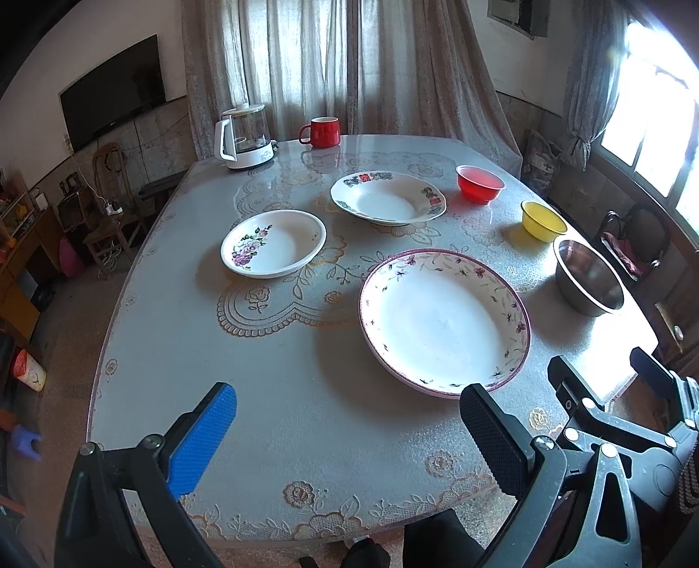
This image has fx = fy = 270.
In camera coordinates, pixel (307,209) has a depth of 46cm.
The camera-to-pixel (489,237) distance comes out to 42cm.
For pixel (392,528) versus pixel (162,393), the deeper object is pixel (162,393).
